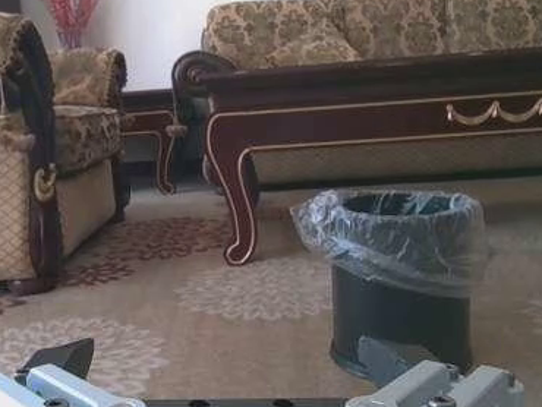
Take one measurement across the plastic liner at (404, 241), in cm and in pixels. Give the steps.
Actual span ~ 27.5 cm
Opposite edges: (300, 235), (486, 247)
Apparent span = sqrt((486 - 300)**2 + (247 - 235)**2) = 186 px
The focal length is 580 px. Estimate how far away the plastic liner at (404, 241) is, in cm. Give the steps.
Distance from the camera = focal length * actual span / apparent span = 580 * 27.5 / 186 = 85.8 cm
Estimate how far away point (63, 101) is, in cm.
205.1
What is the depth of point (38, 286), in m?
1.445
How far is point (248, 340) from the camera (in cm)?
108.7
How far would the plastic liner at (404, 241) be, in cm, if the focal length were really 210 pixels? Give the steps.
Distance from the camera = focal length * actual span / apparent span = 210 * 27.5 / 186 = 31.0 cm
